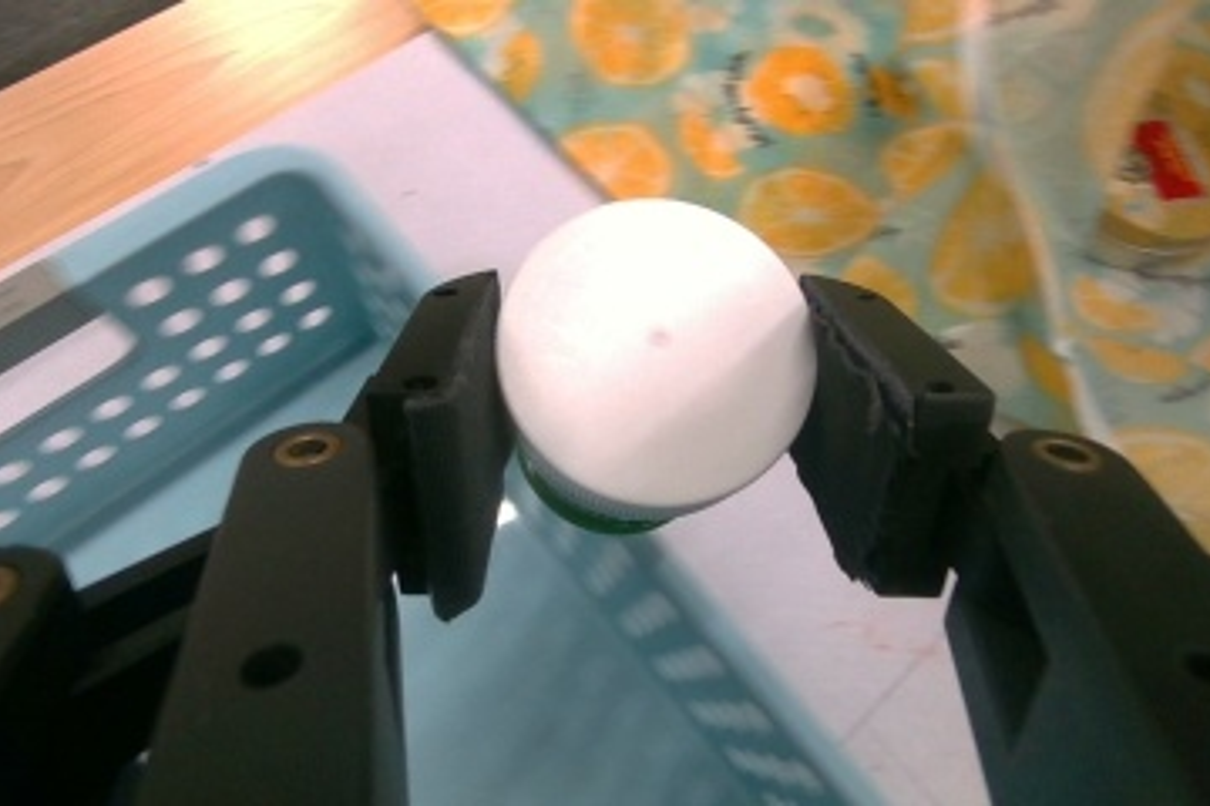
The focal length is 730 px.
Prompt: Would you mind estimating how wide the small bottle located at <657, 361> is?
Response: Best guess: 0.037 m.

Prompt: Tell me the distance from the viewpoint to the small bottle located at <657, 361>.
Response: Around 0.082 m.

